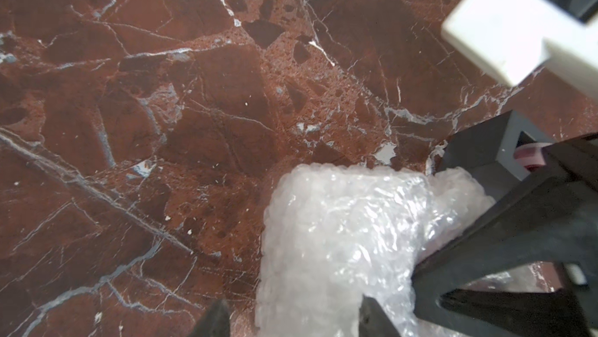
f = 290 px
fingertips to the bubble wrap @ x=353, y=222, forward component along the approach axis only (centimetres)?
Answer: 2.5 centimetres
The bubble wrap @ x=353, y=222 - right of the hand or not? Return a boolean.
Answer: True
